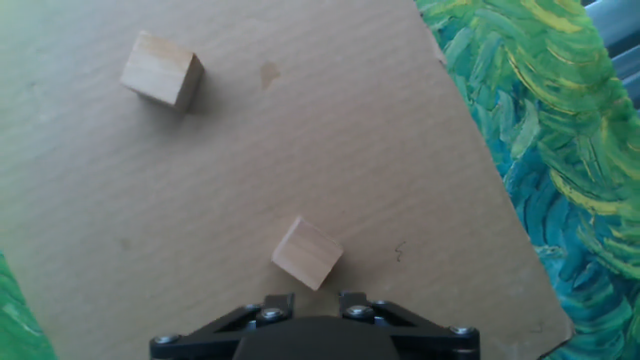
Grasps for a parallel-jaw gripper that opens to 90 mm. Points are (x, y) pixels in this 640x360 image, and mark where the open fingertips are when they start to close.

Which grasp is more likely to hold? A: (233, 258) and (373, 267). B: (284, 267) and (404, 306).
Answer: A

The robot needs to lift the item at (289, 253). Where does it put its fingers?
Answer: [[269, 222], [341, 273]]

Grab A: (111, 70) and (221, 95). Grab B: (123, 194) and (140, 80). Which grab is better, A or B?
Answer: A

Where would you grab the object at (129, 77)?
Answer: [[123, 59], [212, 95]]

